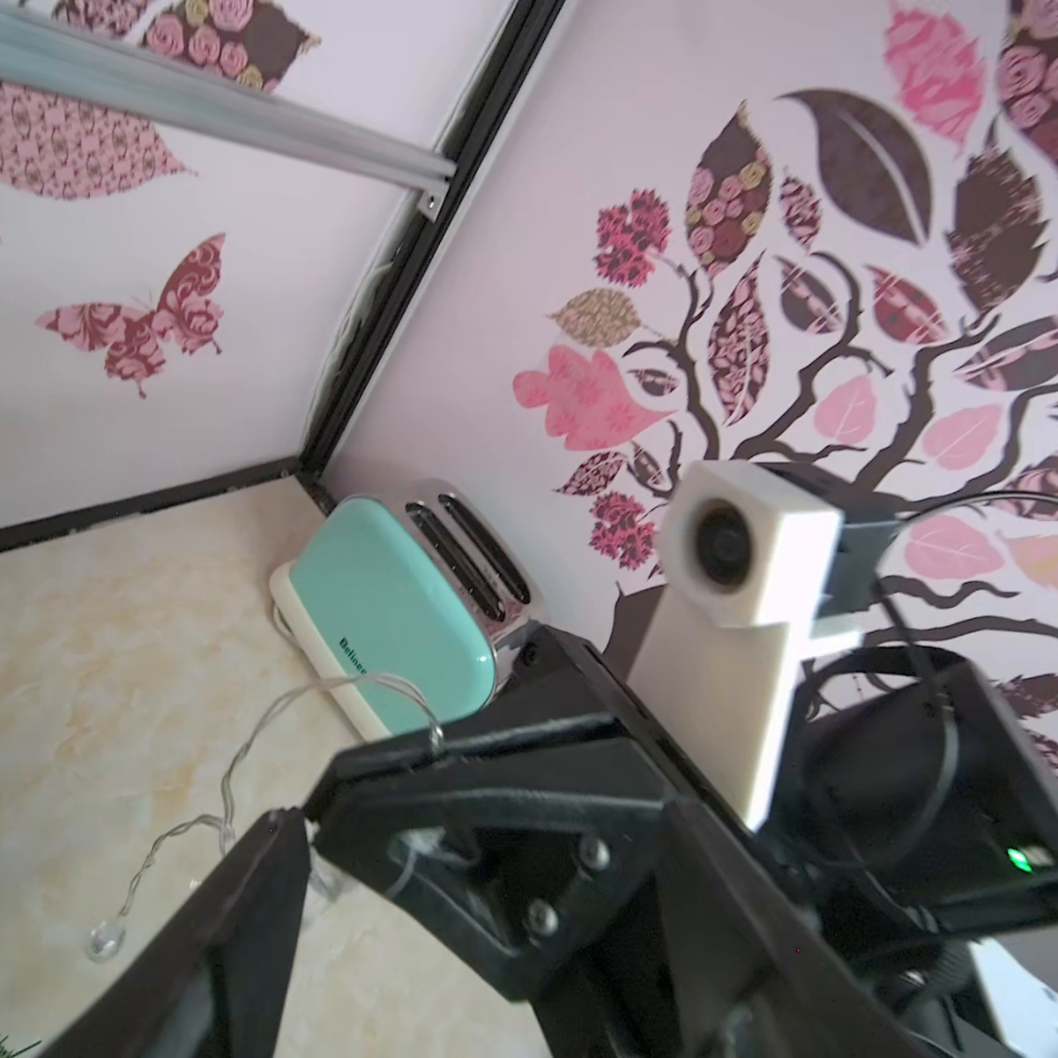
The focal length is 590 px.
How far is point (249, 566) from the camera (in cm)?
71.0
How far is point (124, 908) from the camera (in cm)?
44.7
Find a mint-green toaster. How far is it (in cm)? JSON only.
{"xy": [403, 592], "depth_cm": 59.2}
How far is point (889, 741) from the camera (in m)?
0.20
